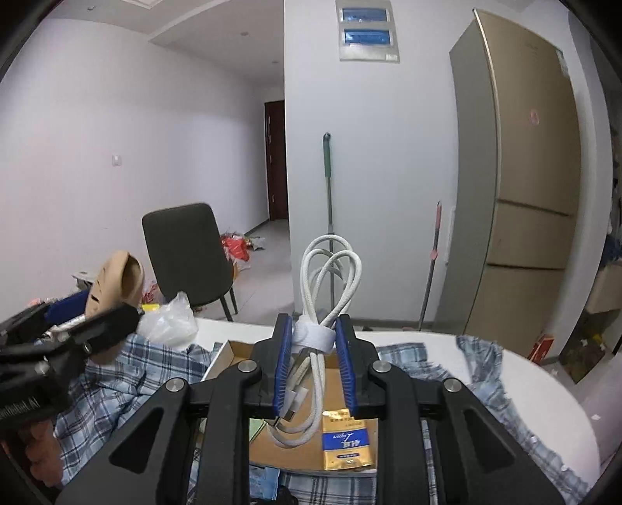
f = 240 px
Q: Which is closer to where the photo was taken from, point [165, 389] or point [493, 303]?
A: It looks like point [165, 389] is nearer.
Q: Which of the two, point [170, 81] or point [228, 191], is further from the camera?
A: Point [228, 191] is further.
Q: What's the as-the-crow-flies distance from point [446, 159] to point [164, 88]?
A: It's about 234.2 centimeters.
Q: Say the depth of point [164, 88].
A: Estimated at 145.8 centimeters.
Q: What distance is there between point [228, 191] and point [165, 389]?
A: 314.1 centimeters or so.
